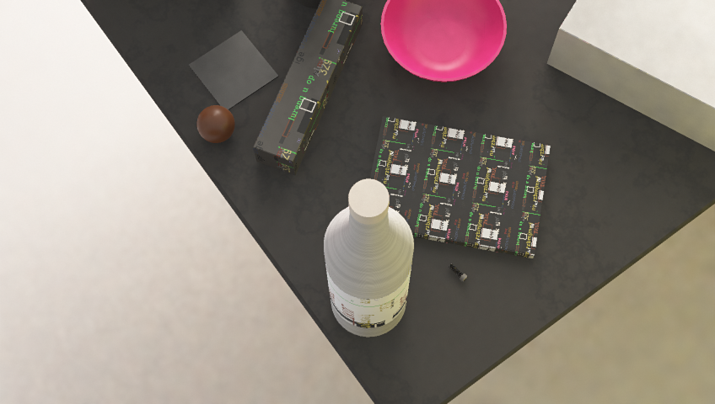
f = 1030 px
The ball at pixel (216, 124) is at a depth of 42.0 inches.
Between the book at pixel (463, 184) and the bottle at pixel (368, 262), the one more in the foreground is the bottle.
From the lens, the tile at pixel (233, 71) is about 44.4 inches away.
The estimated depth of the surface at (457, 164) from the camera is 42.4 inches.
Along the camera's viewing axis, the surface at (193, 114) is 43.8 inches out.
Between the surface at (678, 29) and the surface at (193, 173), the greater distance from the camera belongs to the surface at (193, 173).
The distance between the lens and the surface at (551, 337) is 64.6 inches.
